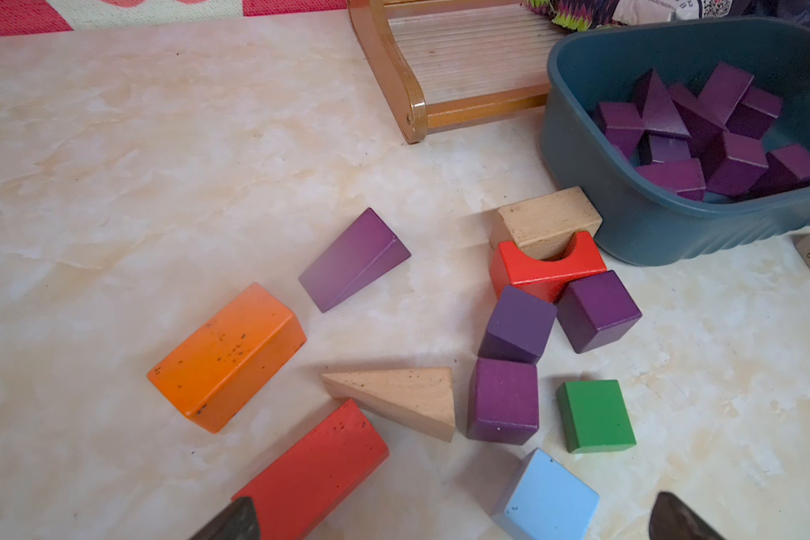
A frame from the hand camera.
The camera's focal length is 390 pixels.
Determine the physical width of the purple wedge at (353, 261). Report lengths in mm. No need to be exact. 31
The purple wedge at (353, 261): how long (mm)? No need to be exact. 59
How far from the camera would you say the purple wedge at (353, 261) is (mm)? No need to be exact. 222
